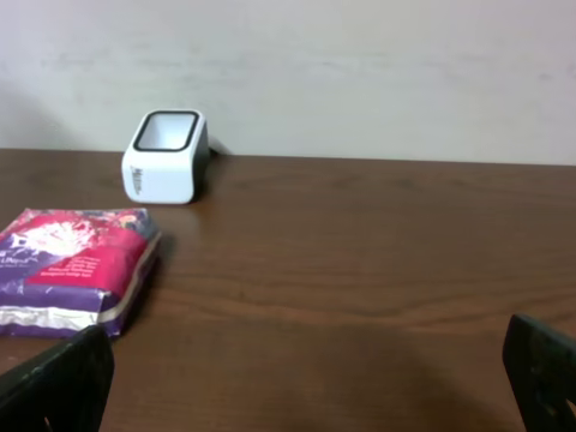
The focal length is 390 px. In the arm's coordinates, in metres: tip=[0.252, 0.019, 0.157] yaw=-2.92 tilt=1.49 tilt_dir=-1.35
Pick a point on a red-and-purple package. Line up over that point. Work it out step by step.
Red-and-purple package: at (48, 282)
Spot straight below the gripper: below the picture
Gap right in the picture ~ -0.188 m
Gap up in the picture ~ 0.157 m
Picture right, in the arm's axes = (cos(yaw), sin(yaw)) = (cos(-2.92), sin(-2.92)) = (-0.976, -0.220)
Picture up, in the arm's axes = (-sin(yaw), cos(yaw)) = (0.220, -0.976)
Move = gap right * picture right + gap up * picture up = -0.188 * (-0.976, -0.220) + 0.157 * (0.220, -0.976) = (0.218, -0.112) m
New position = tip + move = (0.252, 0.019) + (0.218, -0.112) = (0.470, -0.093) m
Length of the move = sqrt(0.218**2 + (-0.112)**2) = 0.245 m
Lined up to begin with (within 0.02 m)? 0.245 >= 0.02, so no
